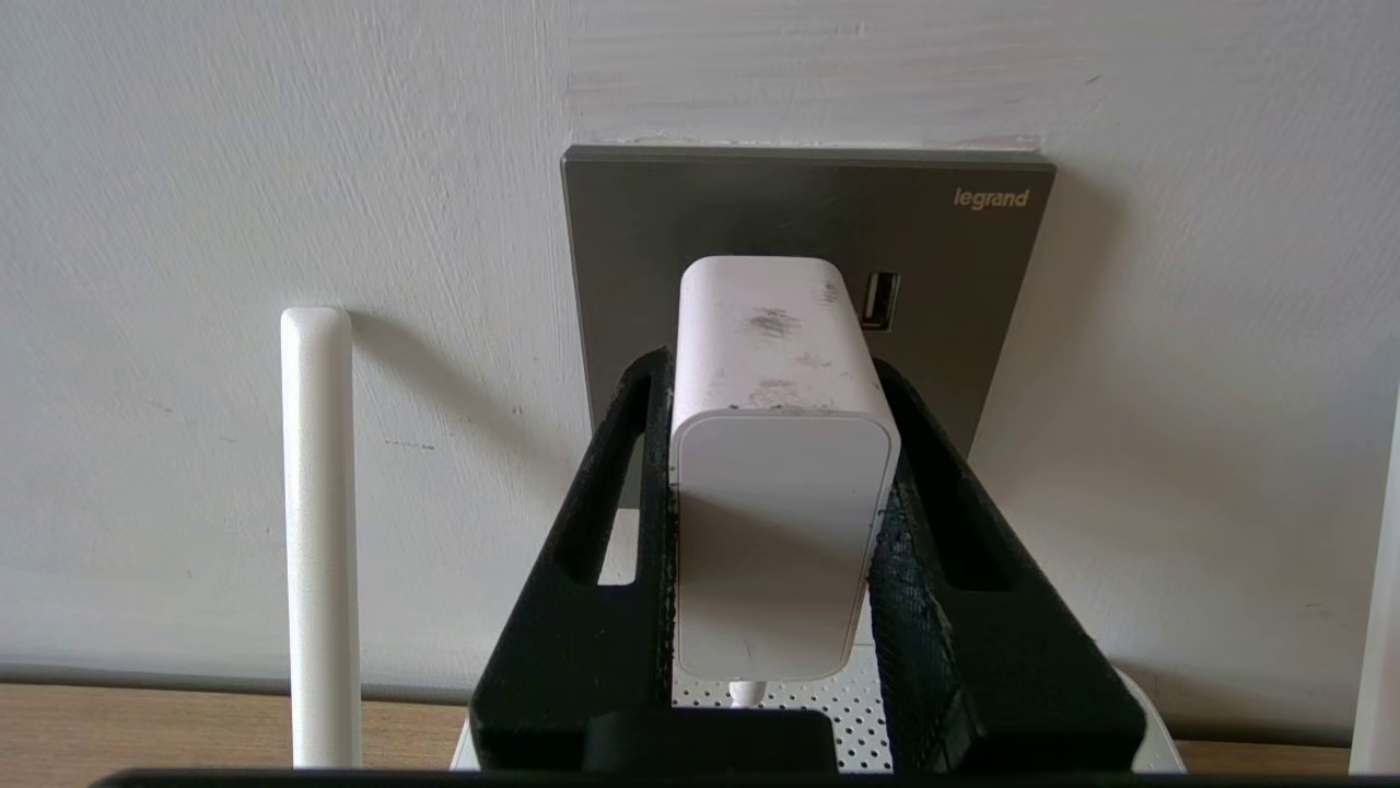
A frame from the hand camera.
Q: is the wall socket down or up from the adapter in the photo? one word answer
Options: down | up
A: up
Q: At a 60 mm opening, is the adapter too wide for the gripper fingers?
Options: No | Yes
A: No
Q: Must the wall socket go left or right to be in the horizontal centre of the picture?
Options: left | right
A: left
